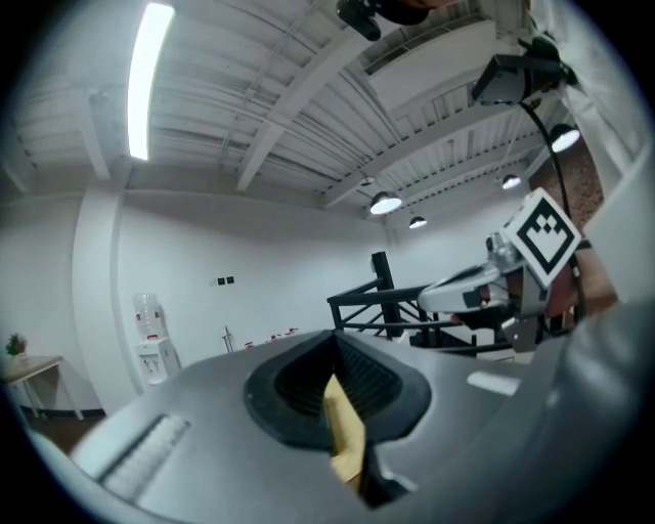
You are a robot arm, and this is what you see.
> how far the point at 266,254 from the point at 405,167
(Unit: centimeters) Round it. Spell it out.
three hundred twenty centimetres
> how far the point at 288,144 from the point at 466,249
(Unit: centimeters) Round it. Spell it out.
five hundred fifty-eight centimetres
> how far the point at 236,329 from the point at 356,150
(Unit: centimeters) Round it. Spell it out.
three hundred four centimetres
